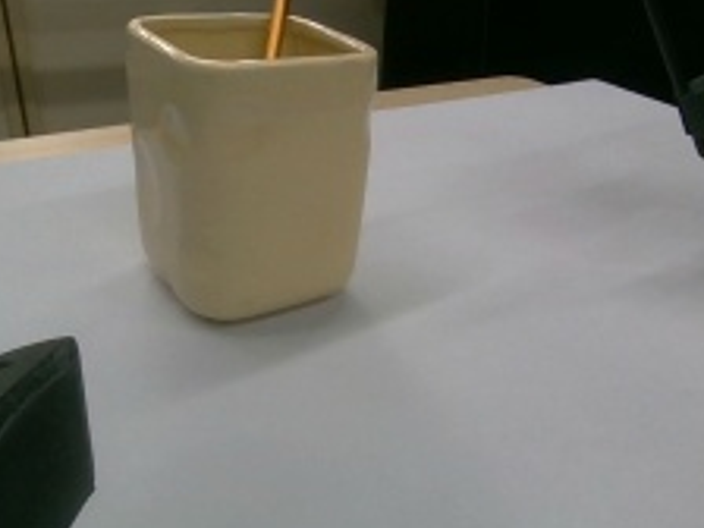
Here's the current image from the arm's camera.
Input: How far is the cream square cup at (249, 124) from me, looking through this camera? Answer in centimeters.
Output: 24.1 centimeters
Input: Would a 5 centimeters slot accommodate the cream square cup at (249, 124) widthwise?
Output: no
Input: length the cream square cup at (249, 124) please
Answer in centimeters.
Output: 13.4 centimeters
